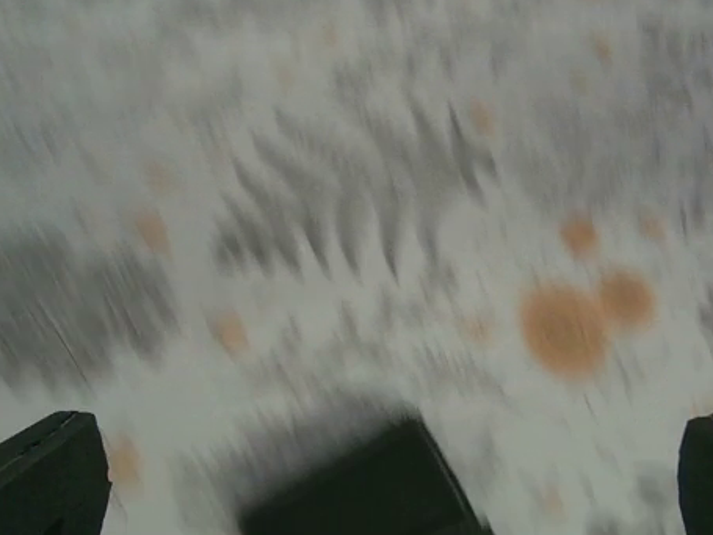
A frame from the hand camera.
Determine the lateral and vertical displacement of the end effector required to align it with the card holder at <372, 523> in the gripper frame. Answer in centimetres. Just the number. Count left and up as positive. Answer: [+1, -13]
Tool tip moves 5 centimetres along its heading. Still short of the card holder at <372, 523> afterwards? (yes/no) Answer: yes
